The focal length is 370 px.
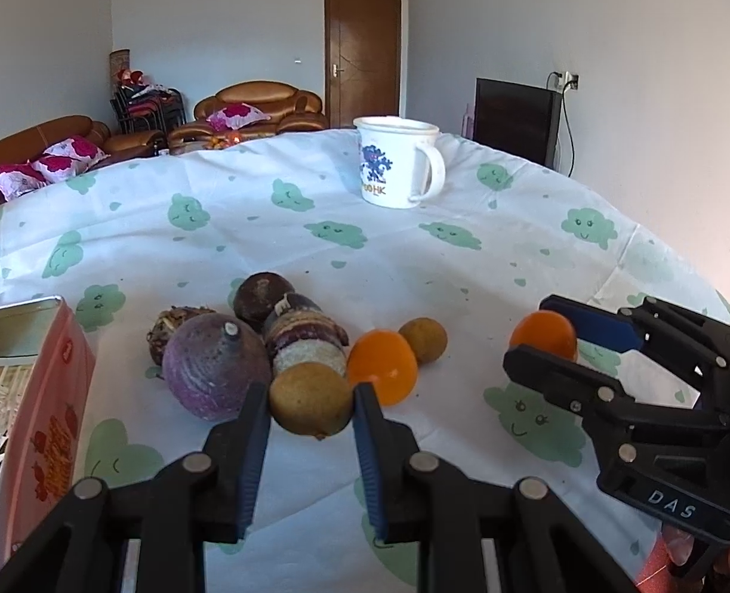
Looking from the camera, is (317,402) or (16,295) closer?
(317,402)

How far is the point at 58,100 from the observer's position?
7.042 feet

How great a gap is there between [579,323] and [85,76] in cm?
447.0

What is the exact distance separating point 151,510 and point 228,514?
0.016m

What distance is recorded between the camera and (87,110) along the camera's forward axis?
2645 mm

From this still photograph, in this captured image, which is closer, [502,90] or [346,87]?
[502,90]

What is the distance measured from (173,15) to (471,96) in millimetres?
3448

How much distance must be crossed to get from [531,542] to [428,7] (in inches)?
157.95

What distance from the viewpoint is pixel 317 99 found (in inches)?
135.11

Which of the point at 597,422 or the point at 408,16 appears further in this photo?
the point at 408,16

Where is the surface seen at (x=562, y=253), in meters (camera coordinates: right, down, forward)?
(0.209, -0.044, 0.341)

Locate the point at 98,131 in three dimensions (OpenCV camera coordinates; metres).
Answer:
(-2.463, -1.619, 2.525)

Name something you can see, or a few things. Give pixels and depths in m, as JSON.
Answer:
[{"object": "purple tubers", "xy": [215, 366], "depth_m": 0.140}, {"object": "small brown fruit", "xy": [422, 339], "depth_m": 0.200}]

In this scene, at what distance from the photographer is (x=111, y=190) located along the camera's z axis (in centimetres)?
32.6

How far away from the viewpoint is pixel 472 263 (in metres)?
0.314

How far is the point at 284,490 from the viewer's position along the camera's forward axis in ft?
0.447

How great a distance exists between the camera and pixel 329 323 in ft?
0.602

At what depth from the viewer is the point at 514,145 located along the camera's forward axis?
1.501 metres
